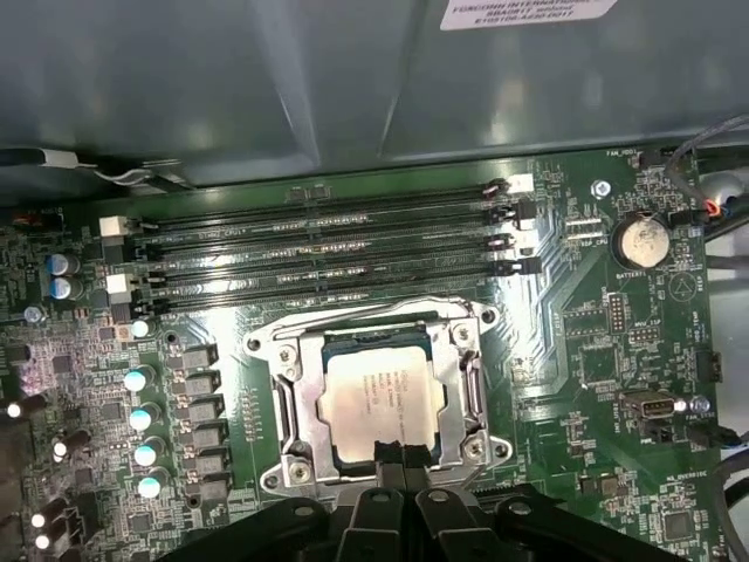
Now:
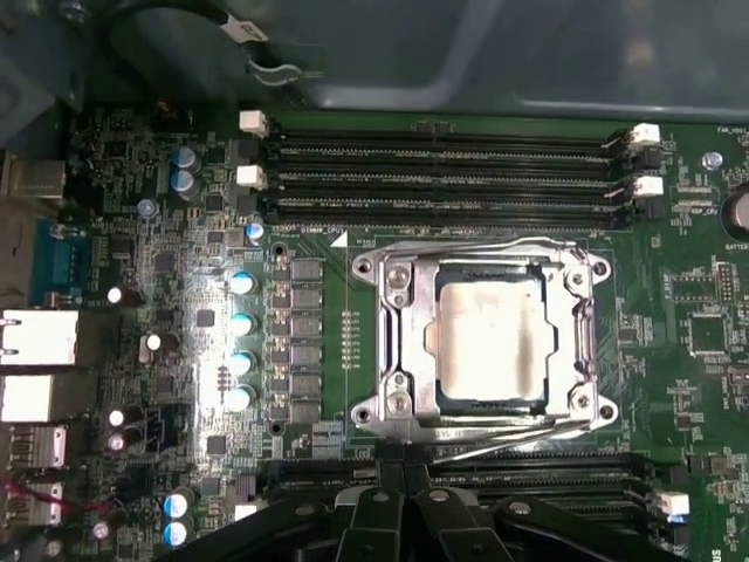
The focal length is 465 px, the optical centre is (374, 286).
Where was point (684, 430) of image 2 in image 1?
[577, 457]
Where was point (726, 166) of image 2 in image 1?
[615, 193]
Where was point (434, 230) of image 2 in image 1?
[320, 298]
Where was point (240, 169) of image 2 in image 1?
[109, 278]
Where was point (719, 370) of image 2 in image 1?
[610, 398]
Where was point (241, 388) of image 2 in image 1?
[154, 472]
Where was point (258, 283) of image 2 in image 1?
[155, 373]
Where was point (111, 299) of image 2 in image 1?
[11, 414]
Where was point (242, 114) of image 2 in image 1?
[102, 221]
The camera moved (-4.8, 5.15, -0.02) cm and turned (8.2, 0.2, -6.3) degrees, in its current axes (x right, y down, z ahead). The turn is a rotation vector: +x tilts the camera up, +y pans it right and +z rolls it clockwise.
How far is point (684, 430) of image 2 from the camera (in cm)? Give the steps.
In image 1: (577, 457)
Lens distortion: small
Without the rotation = (577, 457) rotated by (-8.2, -0.2, 6.3) degrees = (564, 560)
Parallax in y = 560 − 430 = 130 px
Pixels from centre = 560 − 286 = 274 px
Depth = (focal length × move down − pixels from centre × move ahead) / parallax = (465 × 5.15 − 274 × (-0.02)) / 130 = (2394.75 − (-5.48)) / 130 = 2400.23 / 130 = 18.5 cm
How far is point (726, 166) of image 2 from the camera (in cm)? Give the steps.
In image 1: (615, 193)
Lens distortion: small
Without the rotation = (615, 193) rotated by (-8.2, -0.2, 6.3) degrees = (615, 287)
Parallax in y = 287 − 166 = 121 px
Pixels from centre = 287 − 286 = 1 px
Depth = (focal length × move down − pixels from centre × move ahead) / parallax = (465 × 5.15 − 1 × (-0.02)) / 121 = (2394.75 − (-0.02)) / 121 = 2394.77 / 121 = 19.8 cm
